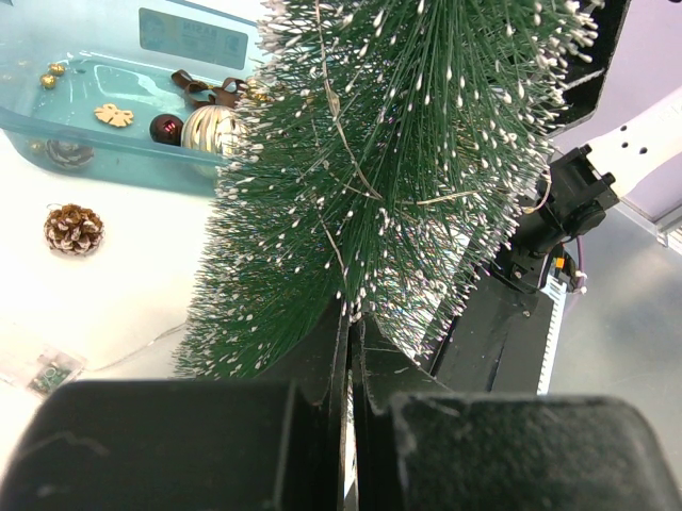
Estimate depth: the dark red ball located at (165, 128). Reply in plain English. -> Roughly 438 mm.
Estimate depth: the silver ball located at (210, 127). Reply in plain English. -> Roughly 416 mm.
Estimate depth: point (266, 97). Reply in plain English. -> Roughly 126 mm.
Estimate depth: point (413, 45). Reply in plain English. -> Roughly 107 mm.
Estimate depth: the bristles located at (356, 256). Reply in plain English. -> Roughly 137 mm.
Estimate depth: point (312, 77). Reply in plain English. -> Roughly 118 mm.
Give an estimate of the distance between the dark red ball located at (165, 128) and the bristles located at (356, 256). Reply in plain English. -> Roughly 383 mm.
